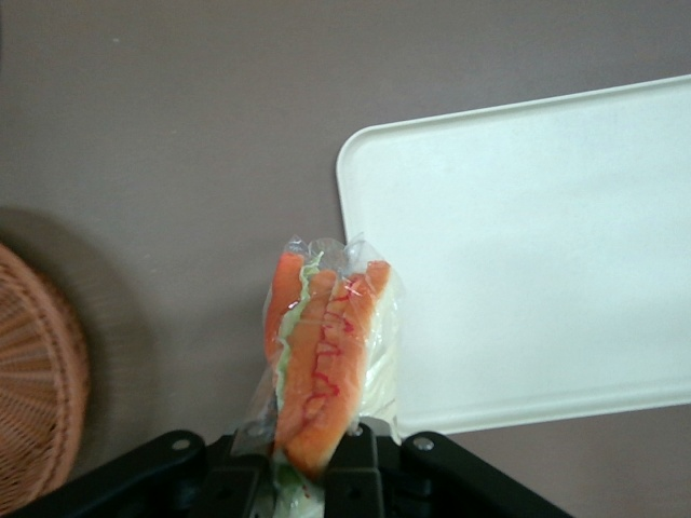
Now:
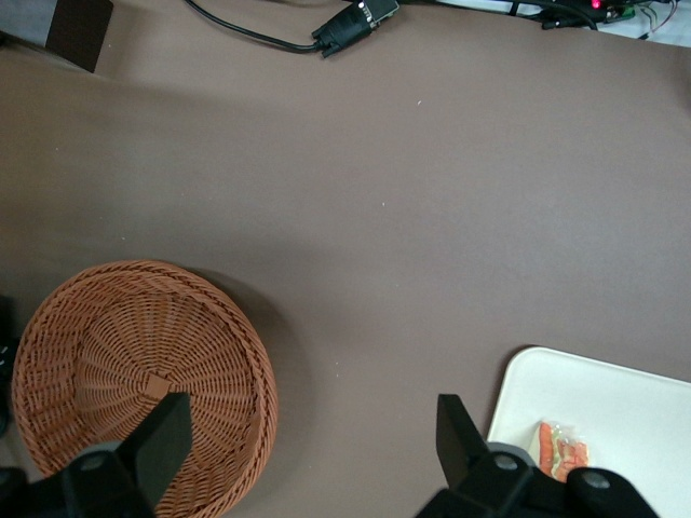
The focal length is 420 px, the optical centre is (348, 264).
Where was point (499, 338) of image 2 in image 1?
[319, 143]
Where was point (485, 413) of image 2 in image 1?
[343, 242]
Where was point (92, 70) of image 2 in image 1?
out of view
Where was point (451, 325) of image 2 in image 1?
[258, 151]
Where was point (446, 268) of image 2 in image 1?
[222, 85]
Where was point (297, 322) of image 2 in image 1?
[82, 226]
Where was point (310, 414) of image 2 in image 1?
[145, 331]
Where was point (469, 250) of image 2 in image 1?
[239, 52]
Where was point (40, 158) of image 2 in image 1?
out of view
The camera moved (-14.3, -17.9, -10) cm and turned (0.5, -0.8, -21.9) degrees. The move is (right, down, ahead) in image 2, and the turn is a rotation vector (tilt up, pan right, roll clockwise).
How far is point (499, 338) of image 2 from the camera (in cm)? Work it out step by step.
Match in image 1: (319, 143)
Lens distortion: small
Corrected for the turn = (319, 143) rotated by (-0.5, 0.8, 21.9) degrees = (371, 146)
Parallax in y = 146 − 338 = -192 px
Pixels from centre = 146 − 264 = -118 px
Depth = (focal length × move down − pixels from centre × move ahead) / parallax = (420 × (-17.9) − (-118) × (-10)) / (-192) = (-7518 − 1180) / (-192) = -8698 / (-192) = 45.3 cm
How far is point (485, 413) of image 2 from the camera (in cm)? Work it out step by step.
Match in image 1: (343, 242)
Lens distortion: small
Corrected for the turn = (343, 242) rotated by (-0.5, 0.8, 21.9) degrees = (357, 246)
Parallax in y = 246 − 413 = -167 px
Pixels from centre = 246 − 264 = -18 px
Depth = (focal length × move down − pixels from centre × move ahead) / parallax = (420 × (-17.9) − (-18) × (-10)) / (-167) = (-7518 − 180) / (-167) = -7698 / (-167) = 46.1 cm
